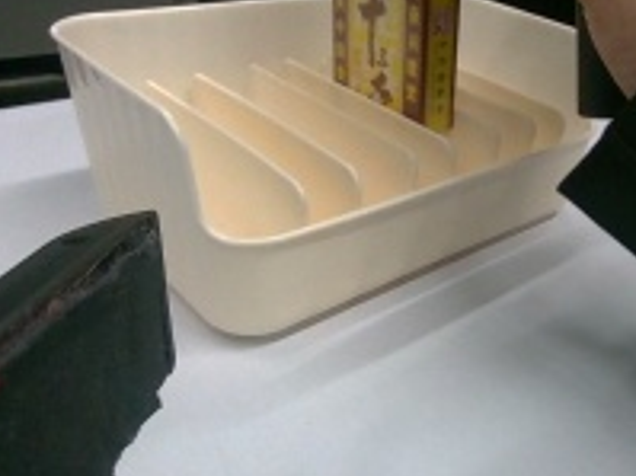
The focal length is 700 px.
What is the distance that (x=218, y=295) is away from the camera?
25.8 cm

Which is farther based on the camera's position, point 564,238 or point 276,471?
point 564,238

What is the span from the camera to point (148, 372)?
87 millimetres

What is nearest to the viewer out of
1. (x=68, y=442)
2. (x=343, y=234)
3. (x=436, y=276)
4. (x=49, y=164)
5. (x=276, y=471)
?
(x=68, y=442)

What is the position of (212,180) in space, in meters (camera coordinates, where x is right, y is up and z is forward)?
(-0.042, 0.024, 0.297)

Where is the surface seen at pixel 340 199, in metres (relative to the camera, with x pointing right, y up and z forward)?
(0.009, 0.015, 0.269)

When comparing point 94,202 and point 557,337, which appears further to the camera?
point 94,202

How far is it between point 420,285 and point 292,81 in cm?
13.1

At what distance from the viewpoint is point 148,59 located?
328 millimetres

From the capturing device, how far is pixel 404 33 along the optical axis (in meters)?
0.300

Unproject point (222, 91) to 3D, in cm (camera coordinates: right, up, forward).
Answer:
(-4.2, 6.7, 32.6)

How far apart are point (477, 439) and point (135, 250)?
0.590ft

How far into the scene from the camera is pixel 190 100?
34.4 cm

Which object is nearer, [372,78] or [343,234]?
[343,234]

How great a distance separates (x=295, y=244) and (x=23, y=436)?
0.183 m

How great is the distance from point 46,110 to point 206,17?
0.559ft

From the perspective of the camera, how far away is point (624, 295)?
0.304 meters

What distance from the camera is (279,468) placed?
22.3 cm

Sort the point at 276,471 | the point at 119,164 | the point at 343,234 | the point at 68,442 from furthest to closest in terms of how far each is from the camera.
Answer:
the point at 119,164 → the point at 343,234 → the point at 276,471 → the point at 68,442

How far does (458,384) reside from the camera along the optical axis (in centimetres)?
25.4

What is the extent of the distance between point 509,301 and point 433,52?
114mm

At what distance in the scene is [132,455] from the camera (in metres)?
0.228
